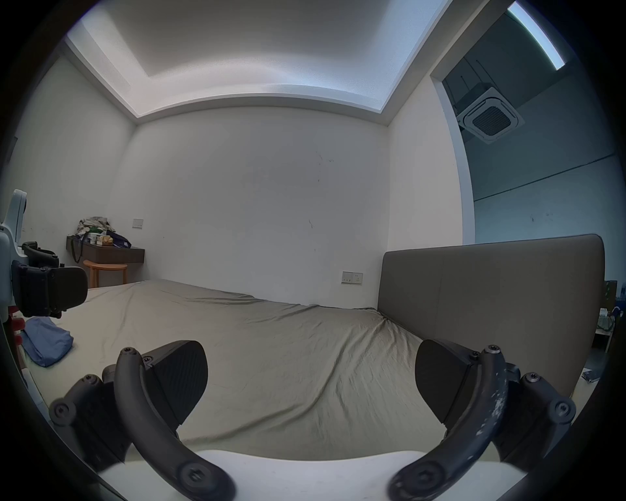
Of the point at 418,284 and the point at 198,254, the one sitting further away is the point at 198,254.
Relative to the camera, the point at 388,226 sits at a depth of 1.5 m.
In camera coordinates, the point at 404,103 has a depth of 1.2 m.
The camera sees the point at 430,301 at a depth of 0.8 m.
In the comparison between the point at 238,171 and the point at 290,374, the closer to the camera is the point at 290,374.
